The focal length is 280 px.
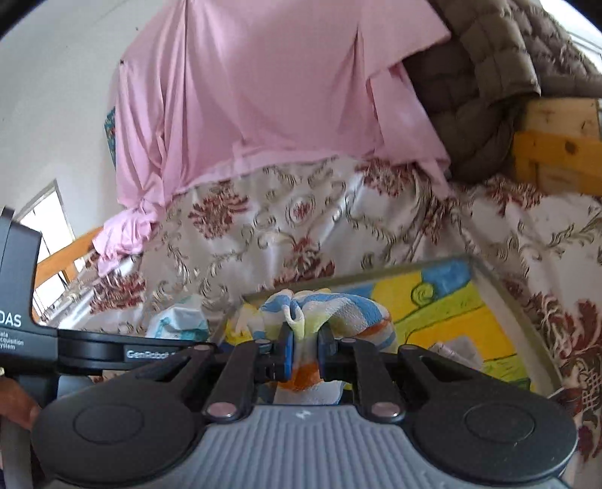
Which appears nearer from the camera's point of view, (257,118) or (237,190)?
(237,190)

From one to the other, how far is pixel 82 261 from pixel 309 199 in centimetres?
65.6

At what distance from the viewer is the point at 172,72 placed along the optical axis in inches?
30.69

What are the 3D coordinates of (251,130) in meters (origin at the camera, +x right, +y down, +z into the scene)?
(-0.172, -0.422, 0.816)

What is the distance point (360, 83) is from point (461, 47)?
1.286 ft

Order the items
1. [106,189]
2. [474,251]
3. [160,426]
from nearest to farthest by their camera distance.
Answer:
[160,426] → [474,251] → [106,189]

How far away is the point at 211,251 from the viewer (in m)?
0.506

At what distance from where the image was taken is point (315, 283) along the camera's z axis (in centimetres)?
40.6

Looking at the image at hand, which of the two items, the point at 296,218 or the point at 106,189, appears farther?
the point at 106,189

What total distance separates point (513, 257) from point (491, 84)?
32.5 cm

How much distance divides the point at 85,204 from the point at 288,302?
1.489 meters

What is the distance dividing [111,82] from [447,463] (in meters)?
1.481

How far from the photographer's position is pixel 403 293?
35.2 cm

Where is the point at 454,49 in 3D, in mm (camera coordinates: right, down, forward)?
(328, -466, 410)

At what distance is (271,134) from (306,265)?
1.860 feet

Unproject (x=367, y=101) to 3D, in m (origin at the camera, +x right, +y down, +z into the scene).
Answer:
(0.190, -0.489, 0.739)

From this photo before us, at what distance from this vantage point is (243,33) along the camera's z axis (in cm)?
73.3

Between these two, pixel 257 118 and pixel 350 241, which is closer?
pixel 350 241

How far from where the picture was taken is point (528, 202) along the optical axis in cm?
30.5

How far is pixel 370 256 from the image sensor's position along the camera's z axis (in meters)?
0.443

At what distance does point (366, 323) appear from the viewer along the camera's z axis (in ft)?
0.439

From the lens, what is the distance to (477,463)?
0.110 ft

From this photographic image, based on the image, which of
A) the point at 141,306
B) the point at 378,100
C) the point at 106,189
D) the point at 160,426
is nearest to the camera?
the point at 160,426
